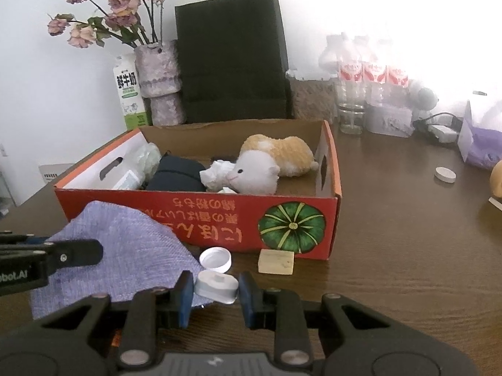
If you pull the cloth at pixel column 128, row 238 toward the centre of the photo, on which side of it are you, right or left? right
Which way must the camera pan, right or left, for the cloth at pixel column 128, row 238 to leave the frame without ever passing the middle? right
